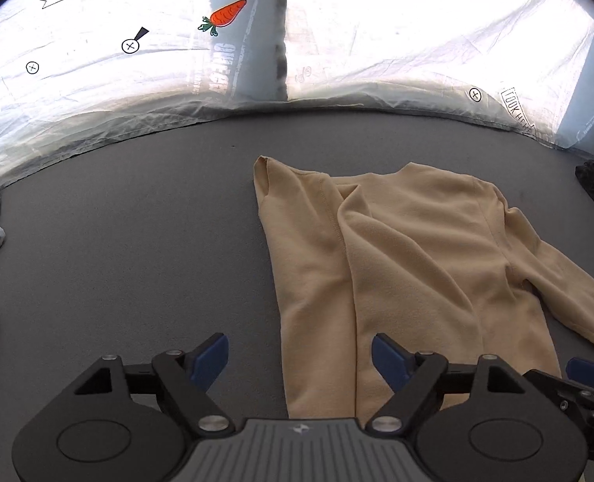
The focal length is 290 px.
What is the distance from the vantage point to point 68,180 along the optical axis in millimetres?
348

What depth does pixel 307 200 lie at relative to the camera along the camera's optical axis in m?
0.276

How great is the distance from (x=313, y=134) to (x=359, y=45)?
0.158 meters

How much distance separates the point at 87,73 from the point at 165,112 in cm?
16.0

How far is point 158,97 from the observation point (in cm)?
40.1

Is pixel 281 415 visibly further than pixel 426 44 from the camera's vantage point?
No

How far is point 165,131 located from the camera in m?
0.403

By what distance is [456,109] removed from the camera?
0.437 metres

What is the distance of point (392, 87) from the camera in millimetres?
423

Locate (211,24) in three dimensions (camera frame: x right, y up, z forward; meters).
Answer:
(-0.116, 0.301, 0.311)

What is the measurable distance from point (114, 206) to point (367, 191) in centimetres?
29.6

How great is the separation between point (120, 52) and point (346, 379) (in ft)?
1.615

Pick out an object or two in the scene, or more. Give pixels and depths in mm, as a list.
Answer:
- pale crinkled sheet [103,93]: 360 mm

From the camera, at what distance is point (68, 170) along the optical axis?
0.365 m

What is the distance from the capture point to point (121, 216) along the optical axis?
0.966 ft

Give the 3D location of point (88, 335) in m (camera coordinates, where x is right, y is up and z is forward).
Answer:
(-0.190, -0.080, 0.208)

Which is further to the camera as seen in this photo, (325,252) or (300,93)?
(300,93)

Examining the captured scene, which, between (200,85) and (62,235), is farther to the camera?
(200,85)
